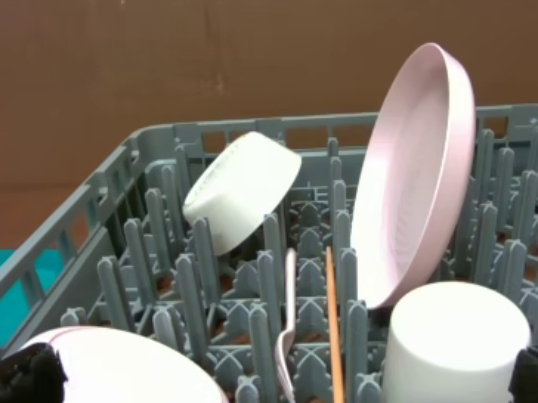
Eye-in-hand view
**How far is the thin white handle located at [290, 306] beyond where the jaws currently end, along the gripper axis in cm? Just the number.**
21.2

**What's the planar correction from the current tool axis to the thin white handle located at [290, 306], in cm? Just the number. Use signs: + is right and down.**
0.1, 14.8

